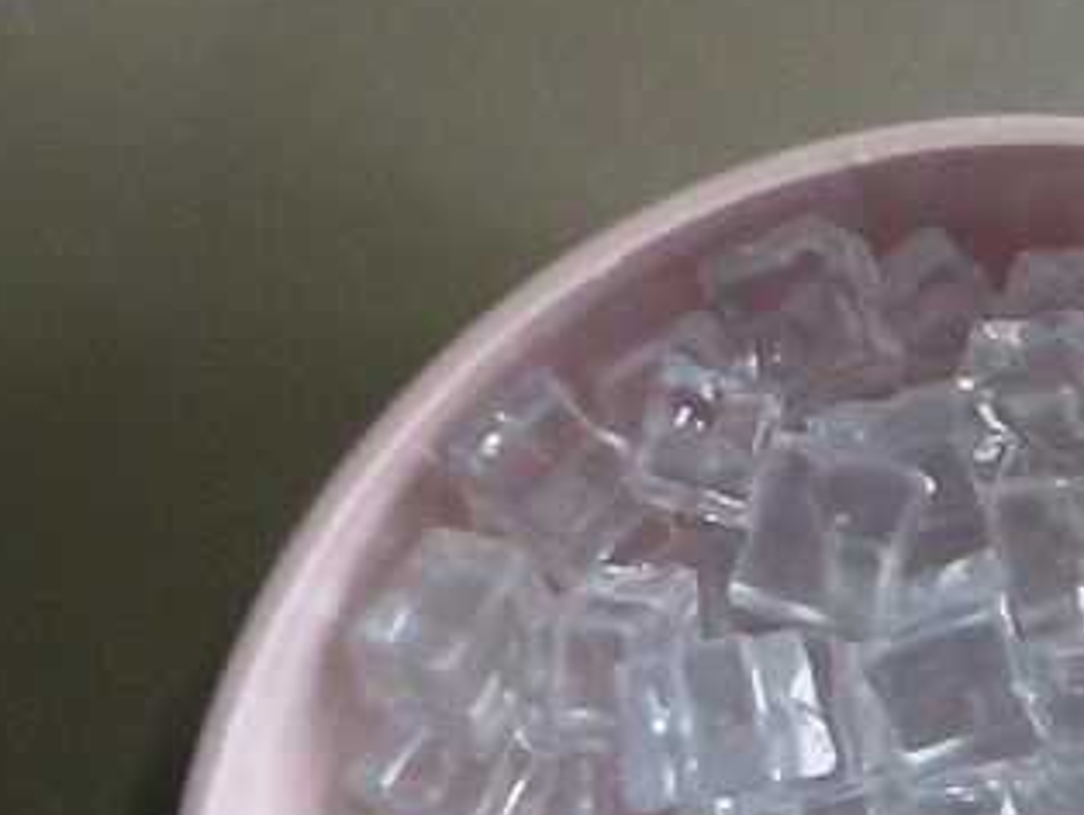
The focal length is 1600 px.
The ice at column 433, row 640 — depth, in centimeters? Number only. 23.2
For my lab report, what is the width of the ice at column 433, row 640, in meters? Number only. 0.023
